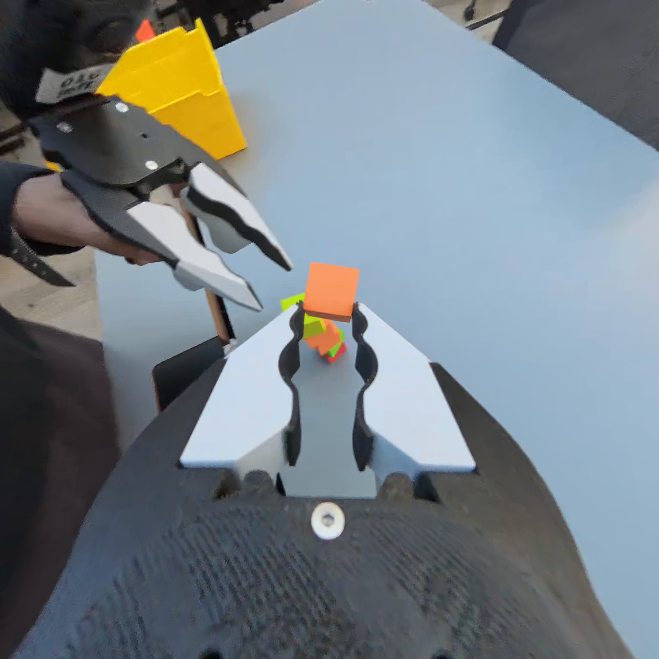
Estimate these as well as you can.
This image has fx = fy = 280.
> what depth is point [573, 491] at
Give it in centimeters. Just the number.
23.9
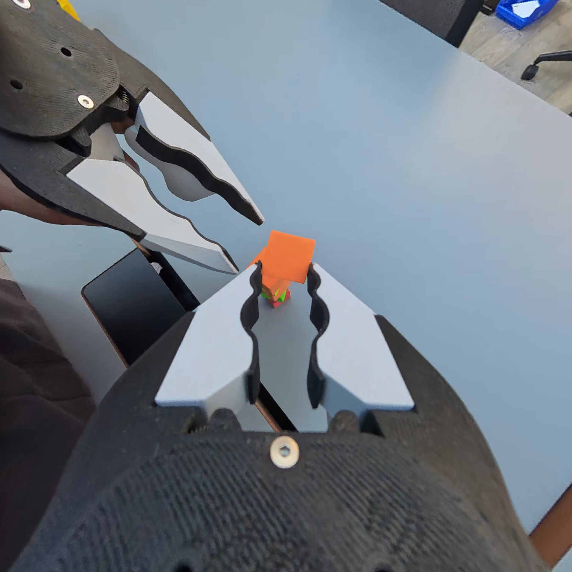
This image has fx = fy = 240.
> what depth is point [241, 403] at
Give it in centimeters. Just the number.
7.3
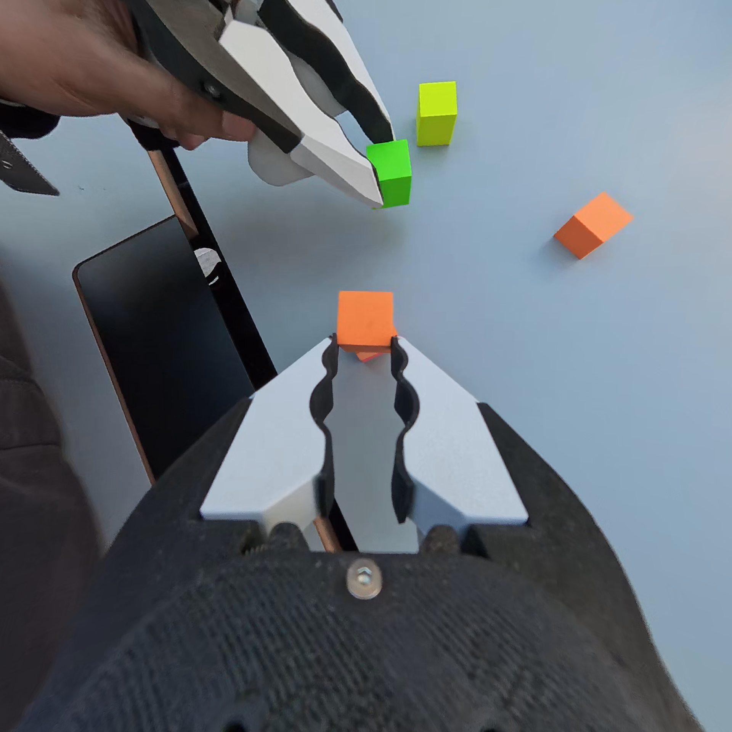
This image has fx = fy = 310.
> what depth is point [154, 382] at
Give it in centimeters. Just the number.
23.0
